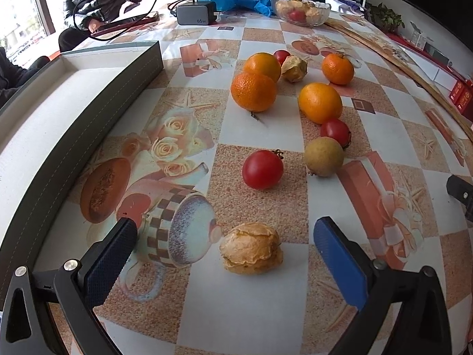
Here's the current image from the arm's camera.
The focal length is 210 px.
[request] On screen, must the cherry tomato seen at 262,168 move down or up to reach the large orange seen at 319,101?
[reply] Up.
[request] Does the cherry tomato seen at 262,168 exceed the width that fits between gripper fingers opened to 1 cm? (Y/N)
[reply] Y.
[request] Which way does the large orange seen at 319,101 need to move, left or right, to be horizontally centred in the photo?
[reply] Left.
